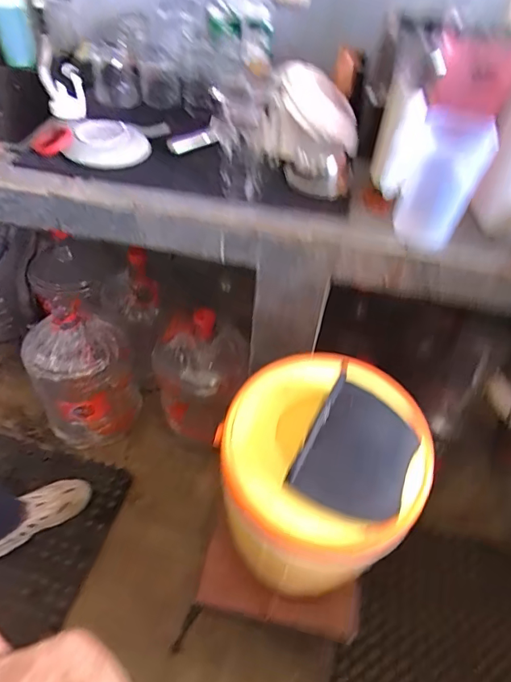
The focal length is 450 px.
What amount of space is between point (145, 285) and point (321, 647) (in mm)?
1100

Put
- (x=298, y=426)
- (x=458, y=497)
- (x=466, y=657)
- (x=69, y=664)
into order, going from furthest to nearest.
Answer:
1. (x=458, y=497)
2. (x=466, y=657)
3. (x=298, y=426)
4. (x=69, y=664)

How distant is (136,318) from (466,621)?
1271mm

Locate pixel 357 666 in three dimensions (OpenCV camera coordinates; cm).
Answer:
(26.1, 83.1, 112.6)

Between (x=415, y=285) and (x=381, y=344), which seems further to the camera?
(x=381, y=344)

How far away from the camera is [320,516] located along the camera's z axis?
1.881 ft

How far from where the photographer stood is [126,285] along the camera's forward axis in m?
1.41

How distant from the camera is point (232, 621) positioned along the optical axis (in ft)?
3.78

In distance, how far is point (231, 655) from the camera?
1118 mm

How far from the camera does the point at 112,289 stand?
56.19 inches

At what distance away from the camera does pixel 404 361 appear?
1223 mm

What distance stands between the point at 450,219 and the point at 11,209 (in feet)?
2.56

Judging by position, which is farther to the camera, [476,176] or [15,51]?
[15,51]

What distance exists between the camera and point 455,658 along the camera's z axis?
1.13m

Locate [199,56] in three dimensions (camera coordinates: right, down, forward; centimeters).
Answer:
(-12.2, -62.0, 99.7)

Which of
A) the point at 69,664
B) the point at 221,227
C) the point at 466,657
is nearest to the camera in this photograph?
the point at 69,664

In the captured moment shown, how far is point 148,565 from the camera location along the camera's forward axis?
1.22 metres

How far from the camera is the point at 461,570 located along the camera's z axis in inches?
50.23

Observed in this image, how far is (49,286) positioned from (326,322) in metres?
0.94

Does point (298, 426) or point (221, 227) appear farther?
point (221, 227)

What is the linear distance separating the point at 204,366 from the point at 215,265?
321 mm

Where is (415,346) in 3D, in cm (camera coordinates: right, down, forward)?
(43.5, 1.6, 120.9)

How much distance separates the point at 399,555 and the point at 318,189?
112.1 centimetres
